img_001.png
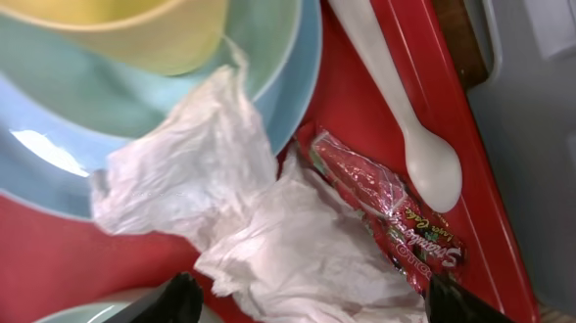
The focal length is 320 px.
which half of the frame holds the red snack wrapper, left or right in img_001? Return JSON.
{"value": "right"}
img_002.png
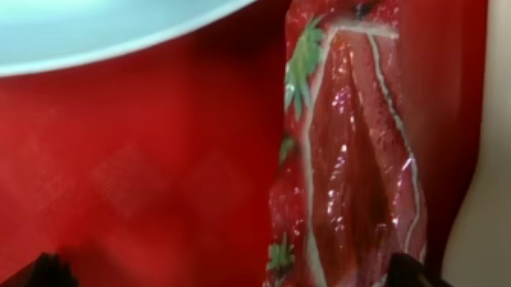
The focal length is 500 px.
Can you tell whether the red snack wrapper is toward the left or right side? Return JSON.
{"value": "right"}
